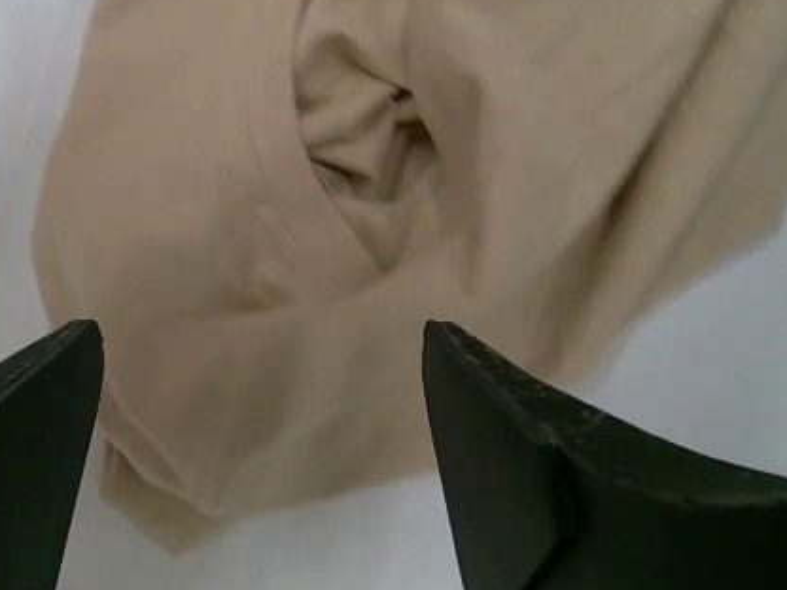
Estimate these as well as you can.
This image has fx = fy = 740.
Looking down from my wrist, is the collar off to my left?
Nope
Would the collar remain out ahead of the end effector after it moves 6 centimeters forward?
Yep
